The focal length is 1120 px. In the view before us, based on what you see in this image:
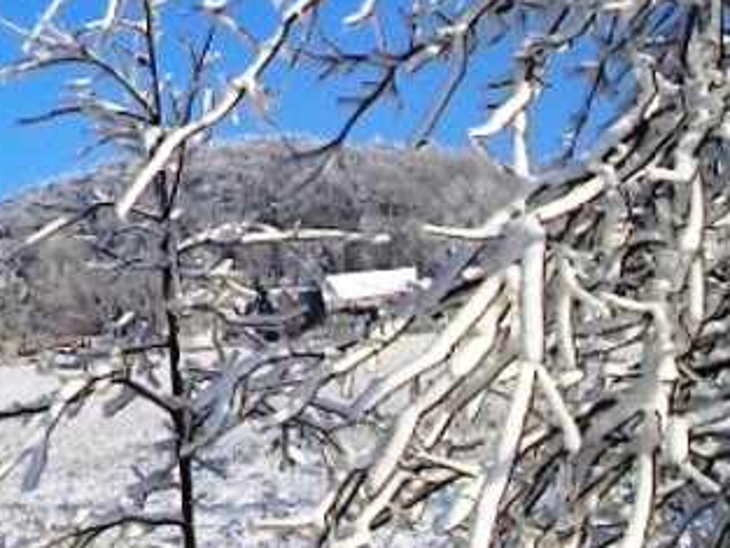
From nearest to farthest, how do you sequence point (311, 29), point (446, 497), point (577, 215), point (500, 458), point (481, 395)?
1. point (500, 458)
2. point (481, 395)
3. point (577, 215)
4. point (311, 29)
5. point (446, 497)

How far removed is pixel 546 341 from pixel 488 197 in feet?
4.04

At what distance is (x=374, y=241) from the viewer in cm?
448

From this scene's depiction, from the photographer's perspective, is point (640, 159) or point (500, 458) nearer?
point (500, 458)

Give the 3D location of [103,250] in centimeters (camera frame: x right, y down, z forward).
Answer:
(-112, -10, 475)

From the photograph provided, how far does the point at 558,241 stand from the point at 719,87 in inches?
16.6

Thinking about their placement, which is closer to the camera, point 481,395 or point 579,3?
point 481,395

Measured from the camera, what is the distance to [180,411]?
167 inches

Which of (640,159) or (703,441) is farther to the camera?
(703,441)

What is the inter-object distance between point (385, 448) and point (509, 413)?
245 mm

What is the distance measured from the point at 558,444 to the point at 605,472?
20 centimetres

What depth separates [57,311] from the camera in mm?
5309

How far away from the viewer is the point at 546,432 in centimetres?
243

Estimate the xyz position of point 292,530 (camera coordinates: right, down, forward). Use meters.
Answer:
(-0.13, 0.46, 2.05)

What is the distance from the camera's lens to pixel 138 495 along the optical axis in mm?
4408

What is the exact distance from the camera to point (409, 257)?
30.3 feet

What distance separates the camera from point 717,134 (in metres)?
2.10

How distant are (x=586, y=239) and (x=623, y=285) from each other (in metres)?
0.17

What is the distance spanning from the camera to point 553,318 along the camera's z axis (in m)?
1.98

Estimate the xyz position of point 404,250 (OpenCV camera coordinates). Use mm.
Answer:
(313, -209, 9540)

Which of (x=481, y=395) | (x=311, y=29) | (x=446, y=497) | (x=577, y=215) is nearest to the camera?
(x=481, y=395)

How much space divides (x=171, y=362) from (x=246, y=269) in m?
0.55

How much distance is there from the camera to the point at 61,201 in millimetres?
4623
